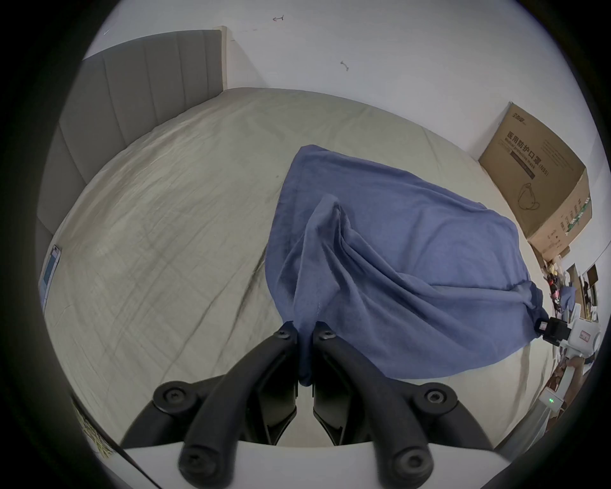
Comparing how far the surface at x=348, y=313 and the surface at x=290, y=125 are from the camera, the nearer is the surface at x=348, y=313.
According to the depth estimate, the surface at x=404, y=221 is 23.3 centimeters from the camera.
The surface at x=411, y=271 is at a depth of 18.7 centimeters.
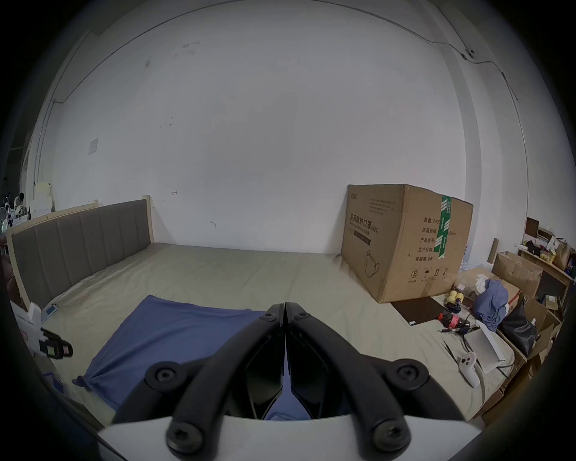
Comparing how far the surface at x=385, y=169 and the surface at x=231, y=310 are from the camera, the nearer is the surface at x=231, y=310.
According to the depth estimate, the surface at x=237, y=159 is 104.4 centimeters from the camera.
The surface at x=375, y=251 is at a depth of 72.0 centimeters.
